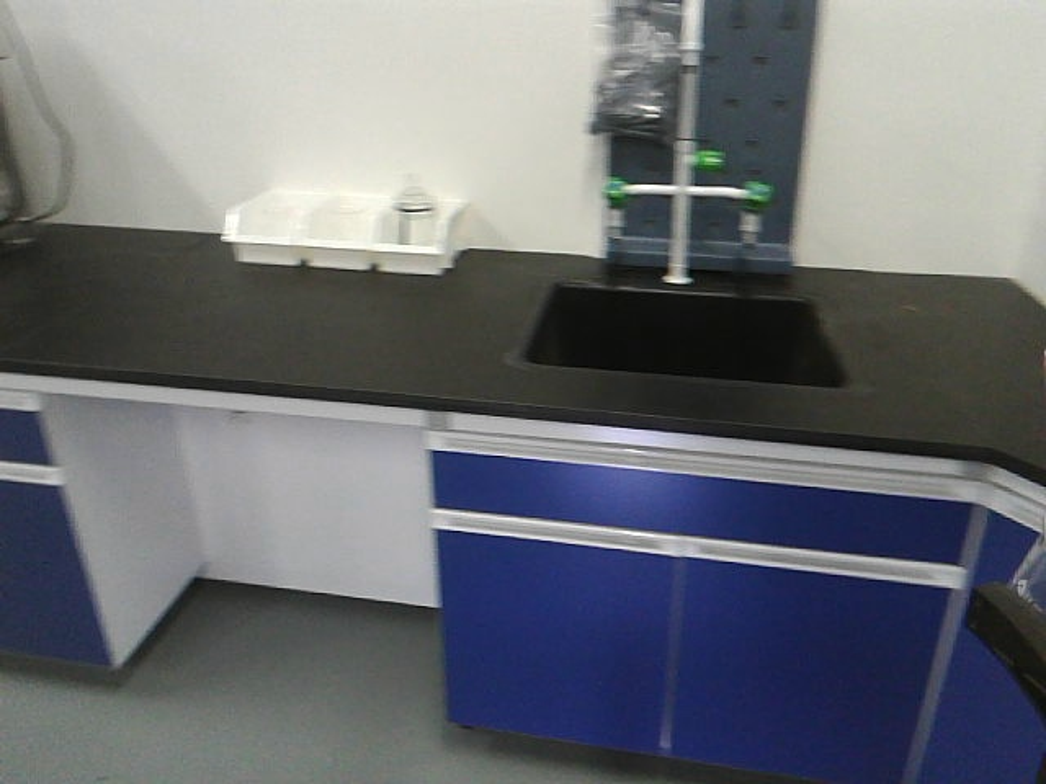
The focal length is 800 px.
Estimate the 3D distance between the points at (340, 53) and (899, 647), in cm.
155.8
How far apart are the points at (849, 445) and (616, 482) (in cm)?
33.9
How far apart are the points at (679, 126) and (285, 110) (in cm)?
86.3
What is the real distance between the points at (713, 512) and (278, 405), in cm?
68.6
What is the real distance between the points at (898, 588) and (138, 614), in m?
1.605
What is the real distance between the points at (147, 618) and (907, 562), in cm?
162.6
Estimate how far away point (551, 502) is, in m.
1.253
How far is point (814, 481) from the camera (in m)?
1.194
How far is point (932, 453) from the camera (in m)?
1.126
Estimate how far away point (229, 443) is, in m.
1.727
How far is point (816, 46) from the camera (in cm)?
158.7
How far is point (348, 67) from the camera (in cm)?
172.2
